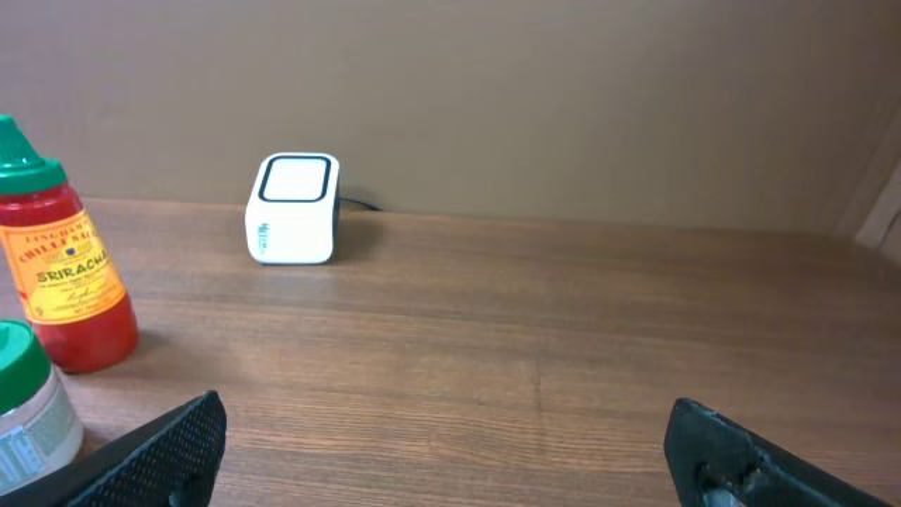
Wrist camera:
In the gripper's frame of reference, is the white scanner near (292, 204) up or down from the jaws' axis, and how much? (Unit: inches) Down 3.3 in.
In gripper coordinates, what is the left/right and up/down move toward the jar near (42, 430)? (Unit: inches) Left 8.5 in, down 4.6 in.
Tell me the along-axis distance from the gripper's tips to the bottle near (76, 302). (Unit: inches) Approximately 7.7 in.
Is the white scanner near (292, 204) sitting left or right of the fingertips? Left.
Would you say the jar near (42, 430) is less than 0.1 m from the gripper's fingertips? No.
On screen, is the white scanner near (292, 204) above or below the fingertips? Above.
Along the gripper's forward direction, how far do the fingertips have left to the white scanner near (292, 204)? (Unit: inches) Approximately 15.1 in.
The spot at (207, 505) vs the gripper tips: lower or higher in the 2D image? Lower.
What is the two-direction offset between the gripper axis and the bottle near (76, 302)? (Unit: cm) Left 25.7 cm, down 9.0 cm.
